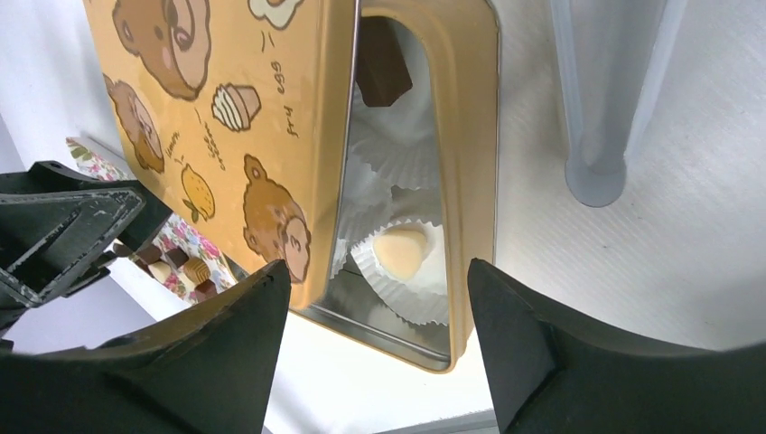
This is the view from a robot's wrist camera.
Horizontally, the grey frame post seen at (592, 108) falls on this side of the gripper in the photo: right
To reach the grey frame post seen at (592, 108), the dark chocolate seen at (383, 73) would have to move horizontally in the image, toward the right.
